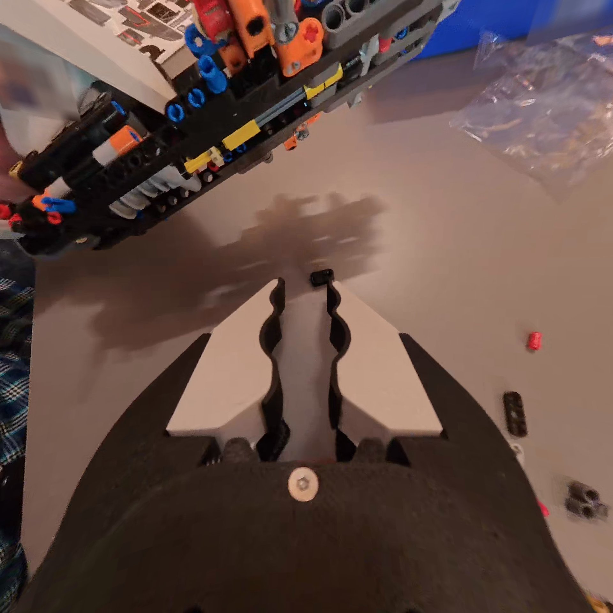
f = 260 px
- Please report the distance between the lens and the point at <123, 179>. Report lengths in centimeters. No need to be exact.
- 10 centimeters.
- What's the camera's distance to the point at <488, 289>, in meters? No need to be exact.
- 0.16 meters.
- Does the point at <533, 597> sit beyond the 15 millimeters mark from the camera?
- Yep.
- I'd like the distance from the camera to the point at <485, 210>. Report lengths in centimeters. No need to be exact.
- 18 centimeters.
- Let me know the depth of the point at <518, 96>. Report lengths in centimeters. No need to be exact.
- 20 centimeters.
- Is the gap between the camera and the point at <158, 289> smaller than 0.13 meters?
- Nope.
